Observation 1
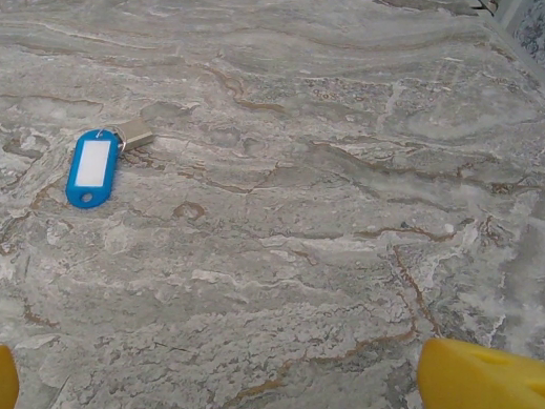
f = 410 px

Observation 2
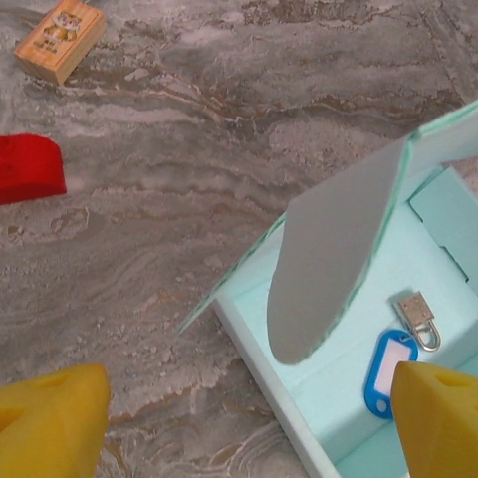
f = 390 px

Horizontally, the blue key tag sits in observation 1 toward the left.
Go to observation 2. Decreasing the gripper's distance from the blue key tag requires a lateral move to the right.
